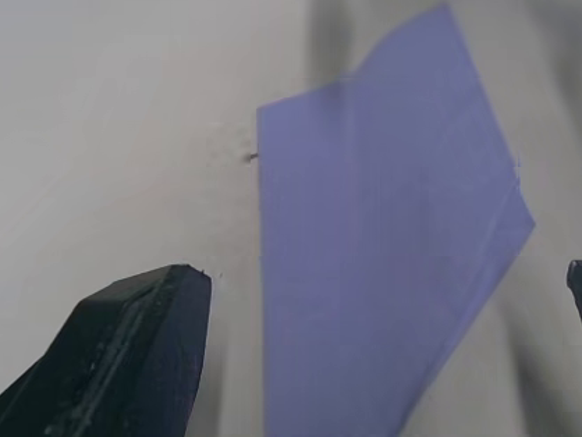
### How much distance separates the camera from the paper located at (x=382, y=291)?
5.3 inches

### What's the depth of the spot at (x=358, y=322) in this frame?
5.1 inches

### The spot at (x=492, y=434) or the spot at (x=336, y=206): which one is nearer the camera?
The spot at (x=492, y=434)

### Going by depth from the camera, is the spot at (x=256, y=311) the nearer one relative to the spot at (x=197, y=312)?
Nope

### What's the distance to the spot at (x=280, y=266) from the camera position?
5.8 inches

### Please tell me the depth of the spot at (x=340, y=208) as seen from the camera.
6.1 inches

